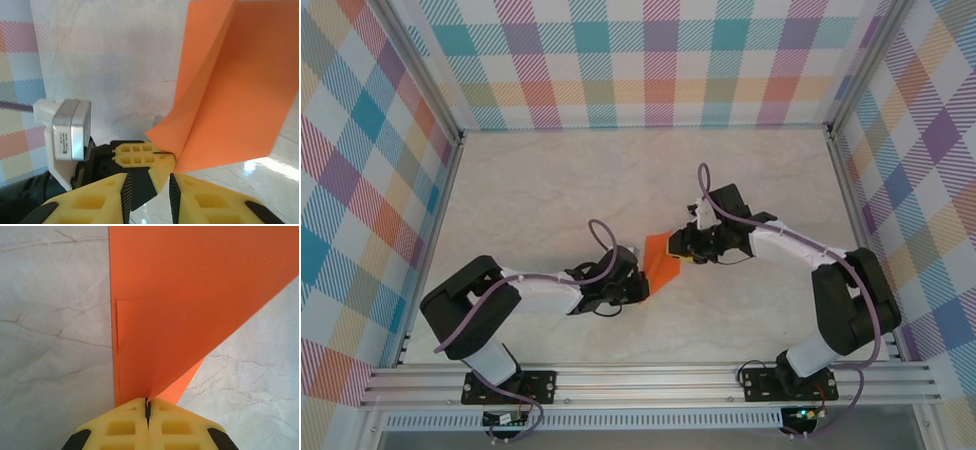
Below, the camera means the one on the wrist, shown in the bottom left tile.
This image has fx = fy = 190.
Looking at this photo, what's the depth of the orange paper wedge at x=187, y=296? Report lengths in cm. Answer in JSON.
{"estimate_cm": 11.2}
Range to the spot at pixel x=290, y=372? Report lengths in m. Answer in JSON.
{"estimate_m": 0.203}
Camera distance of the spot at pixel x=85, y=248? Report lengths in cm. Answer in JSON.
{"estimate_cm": 7.8}
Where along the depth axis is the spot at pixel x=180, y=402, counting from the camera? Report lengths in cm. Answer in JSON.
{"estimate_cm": 11.3}
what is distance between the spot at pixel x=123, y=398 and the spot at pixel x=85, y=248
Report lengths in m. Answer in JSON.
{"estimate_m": 0.071}
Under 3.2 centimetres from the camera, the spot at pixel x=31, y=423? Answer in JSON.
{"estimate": false}
